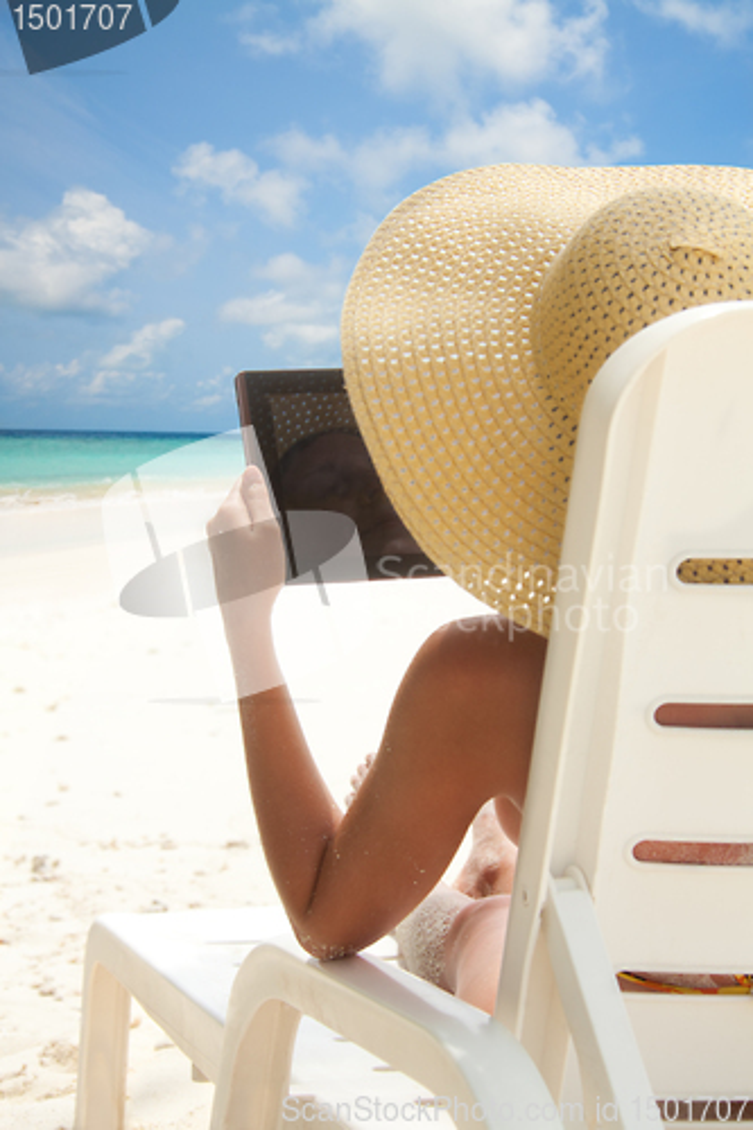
Along the camera's viewing axis, the tablet computer seen at column 322, row 475 is 112cm out.
